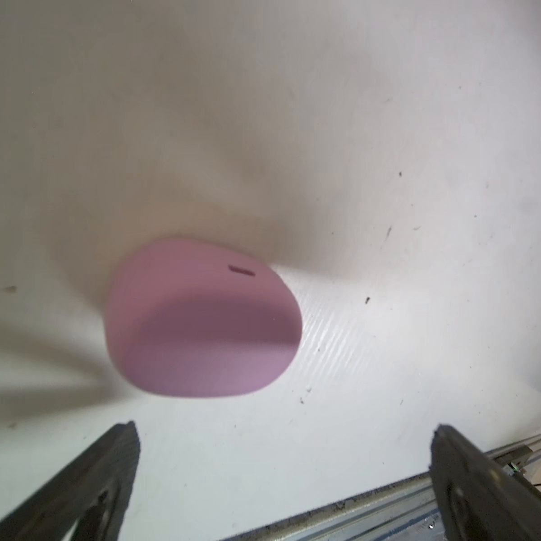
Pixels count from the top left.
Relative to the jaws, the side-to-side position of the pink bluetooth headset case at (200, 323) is 0.022 m to the left.
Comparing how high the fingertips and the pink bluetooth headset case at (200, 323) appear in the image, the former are lower.
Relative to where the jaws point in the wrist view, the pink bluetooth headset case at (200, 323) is 0.040 m up.
